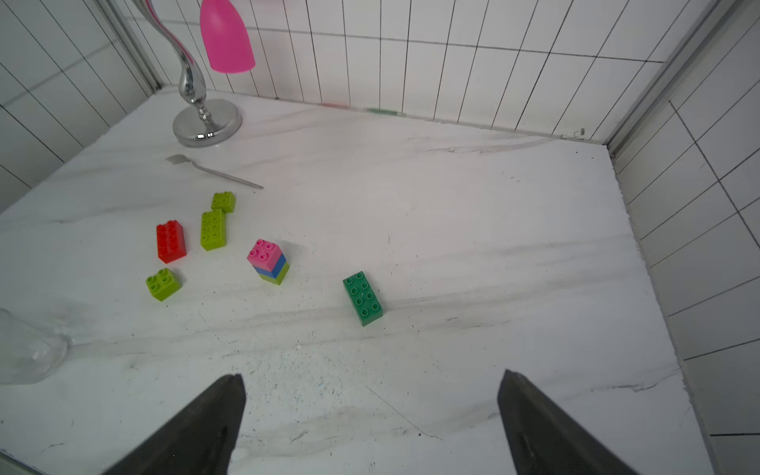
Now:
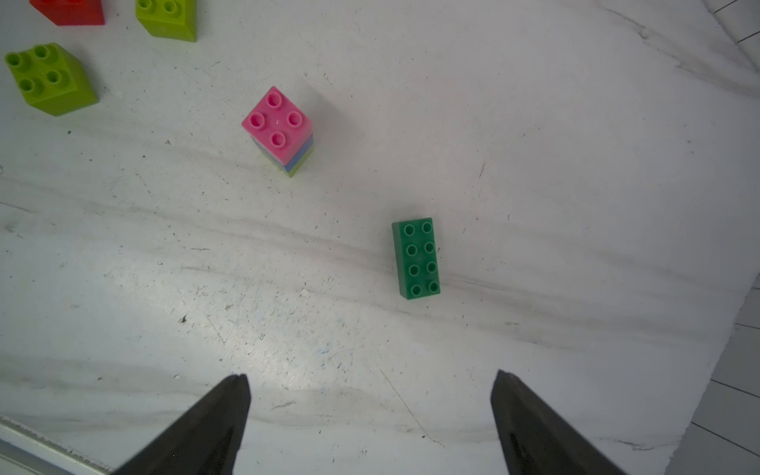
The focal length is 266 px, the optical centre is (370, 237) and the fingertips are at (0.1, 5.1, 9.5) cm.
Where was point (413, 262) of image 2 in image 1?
[357, 297]
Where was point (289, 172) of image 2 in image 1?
[277, 280]
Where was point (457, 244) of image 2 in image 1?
[390, 282]
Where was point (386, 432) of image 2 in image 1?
[386, 439]
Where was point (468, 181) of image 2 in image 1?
[382, 248]
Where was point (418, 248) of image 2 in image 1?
[358, 288]
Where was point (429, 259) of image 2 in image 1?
[367, 291]
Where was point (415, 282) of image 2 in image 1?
[361, 307]
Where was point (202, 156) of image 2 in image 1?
[231, 292]
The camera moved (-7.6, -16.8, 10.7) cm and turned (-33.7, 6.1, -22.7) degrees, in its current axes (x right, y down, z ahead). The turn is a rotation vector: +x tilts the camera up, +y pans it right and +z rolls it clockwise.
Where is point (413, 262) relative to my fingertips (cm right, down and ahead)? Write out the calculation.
Same point in image 1: (357, 297)
Lens distortion: small
Without the rotation = (357, 297) rotated by (33.7, -6.1, 22.7) degrees = (336, 122)
Shift in y = 122 − 262 = -140 px
Pixels from centre = 122 − 237 = -115 px
Depth = (focal length × move down − pixels from centre × move ahead) / shift = (266 × (-16.8) − (-115) × 10.7) / (-140) = (-4468.8 − (-1230.5)) / (-140) = -3238.3 / (-140) = 23.1 cm
Right of the camera ≈ 3.8 cm
Down from the camera ≈ 2.0 cm
Offset = (right, down, depth) − fingertips = (3.8, 2.0, 23.1) − (0.1, 5.1, 9.5) = (3.7, -3.1, 13.6) cm
Between the fingers? no
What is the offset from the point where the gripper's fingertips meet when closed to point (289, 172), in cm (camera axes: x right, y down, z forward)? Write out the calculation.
Same point in image 1: (277, 280)
Lens distortion: small, but non-square pixels can throw off triangulation
Depth by eye ≈ 21.2 cm
Right of the camera ≈ -6.4 cm
Down from the camera ≈ -4.8 cm
Offset = (right, down, depth) − fingertips = (-6.4, -4.8, 21.2) − (0.1, 5.1, 9.5) = (-6.5, -9.9, 11.7) cm
Between the fingers? no
